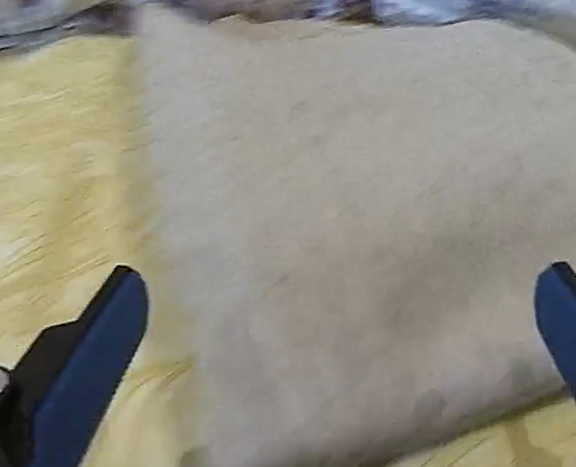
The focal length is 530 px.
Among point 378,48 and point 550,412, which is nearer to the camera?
point 550,412

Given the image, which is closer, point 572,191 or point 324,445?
point 324,445

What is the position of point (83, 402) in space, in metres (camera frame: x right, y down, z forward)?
(-0.035, 0.030, 0.083)

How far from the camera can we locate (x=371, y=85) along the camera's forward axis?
211mm

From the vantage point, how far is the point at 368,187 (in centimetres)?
16.7

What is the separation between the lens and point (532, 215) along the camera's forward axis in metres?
0.18

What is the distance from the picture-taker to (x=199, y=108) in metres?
0.19

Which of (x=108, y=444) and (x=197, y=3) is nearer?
(x=108, y=444)

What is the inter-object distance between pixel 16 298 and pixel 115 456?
0.07m

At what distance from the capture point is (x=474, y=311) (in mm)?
159

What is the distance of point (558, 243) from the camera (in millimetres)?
179

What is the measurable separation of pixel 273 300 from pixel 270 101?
0.276 feet

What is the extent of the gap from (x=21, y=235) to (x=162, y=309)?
2.81 inches

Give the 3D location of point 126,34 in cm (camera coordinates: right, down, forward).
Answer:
(-10.2, -11.8, 29.9)

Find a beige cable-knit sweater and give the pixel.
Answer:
[389, 226]

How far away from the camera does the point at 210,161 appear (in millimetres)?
173

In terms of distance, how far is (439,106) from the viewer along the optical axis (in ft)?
0.68

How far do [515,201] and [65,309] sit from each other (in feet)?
0.56
